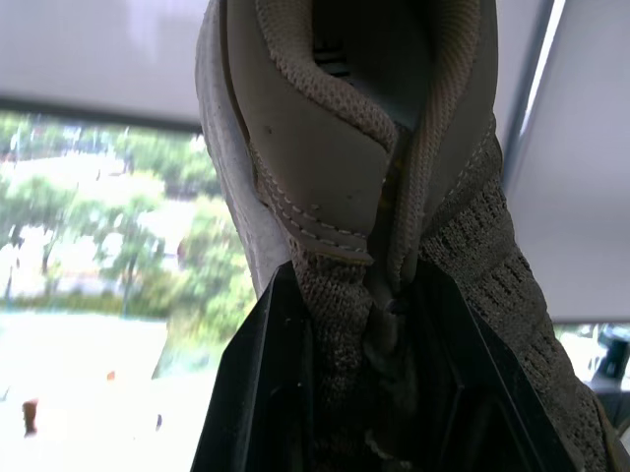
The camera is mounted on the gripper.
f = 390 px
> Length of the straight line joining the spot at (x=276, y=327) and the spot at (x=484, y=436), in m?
0.038 m
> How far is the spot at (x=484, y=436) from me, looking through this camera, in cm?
6.1 cm
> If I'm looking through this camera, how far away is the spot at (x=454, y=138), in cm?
7.7 cm
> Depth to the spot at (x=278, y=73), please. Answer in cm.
6.7 cm
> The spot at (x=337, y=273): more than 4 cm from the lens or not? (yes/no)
yes
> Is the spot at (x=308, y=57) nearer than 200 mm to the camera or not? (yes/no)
yes
